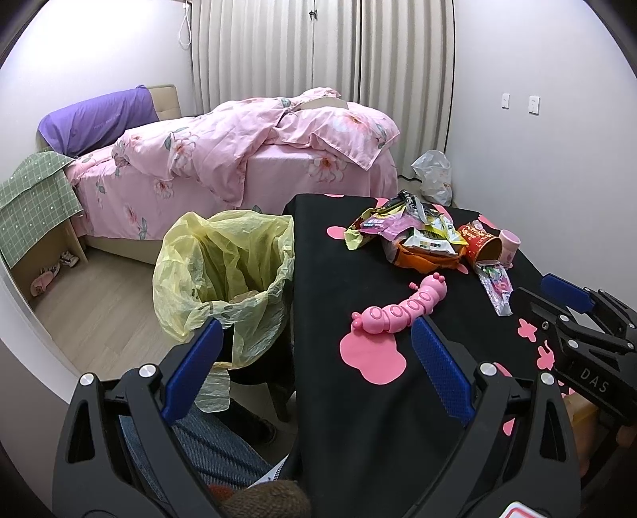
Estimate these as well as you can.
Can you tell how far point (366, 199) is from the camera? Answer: 56.0 cm
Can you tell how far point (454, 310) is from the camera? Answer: 29.2 cm
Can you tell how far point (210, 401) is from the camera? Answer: 24.2 cm
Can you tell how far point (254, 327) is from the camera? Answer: 30.5 cm
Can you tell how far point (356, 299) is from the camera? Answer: 29.8 cm
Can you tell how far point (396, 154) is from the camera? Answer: 216.8 cm
